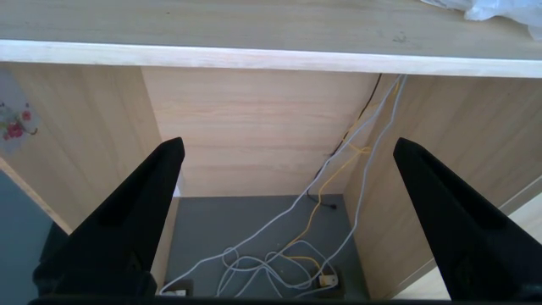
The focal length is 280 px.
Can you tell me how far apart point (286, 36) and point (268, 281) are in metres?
0.945

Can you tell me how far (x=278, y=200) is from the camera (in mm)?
1206

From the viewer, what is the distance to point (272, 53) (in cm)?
24.4

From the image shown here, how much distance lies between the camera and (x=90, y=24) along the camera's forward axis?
0.822 feet

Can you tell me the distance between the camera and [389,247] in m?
0.887

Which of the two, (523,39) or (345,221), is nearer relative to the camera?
(523,39)

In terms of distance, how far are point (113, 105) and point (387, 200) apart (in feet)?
2.661

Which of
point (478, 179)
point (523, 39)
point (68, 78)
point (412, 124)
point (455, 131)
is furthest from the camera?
point (412, 124)

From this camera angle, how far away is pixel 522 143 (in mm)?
474

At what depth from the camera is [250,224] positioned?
113.5 centimetres

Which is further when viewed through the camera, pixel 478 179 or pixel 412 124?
pixel 412 124

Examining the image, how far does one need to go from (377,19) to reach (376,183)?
2.430 ft

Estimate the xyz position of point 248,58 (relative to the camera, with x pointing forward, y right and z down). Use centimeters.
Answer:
(24.6, -1.9, -9.1)

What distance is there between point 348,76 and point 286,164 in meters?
0.411

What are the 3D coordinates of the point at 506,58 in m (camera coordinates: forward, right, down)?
(0.269, 0.228, -0.100)

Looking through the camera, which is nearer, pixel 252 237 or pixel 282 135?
pixel 282 135

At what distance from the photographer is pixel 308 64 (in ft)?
0.831

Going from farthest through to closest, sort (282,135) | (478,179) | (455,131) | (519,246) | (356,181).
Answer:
(356,181)
(282,135)
(455,131)
(478,179)
(519,246)

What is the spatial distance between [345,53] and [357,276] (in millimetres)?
1000

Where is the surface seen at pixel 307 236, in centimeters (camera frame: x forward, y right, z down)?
(112.5, 14.9, 30.0)

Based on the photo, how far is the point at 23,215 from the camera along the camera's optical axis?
1081mm

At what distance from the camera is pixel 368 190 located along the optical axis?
1.005m

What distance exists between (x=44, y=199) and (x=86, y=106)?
0.609 ft
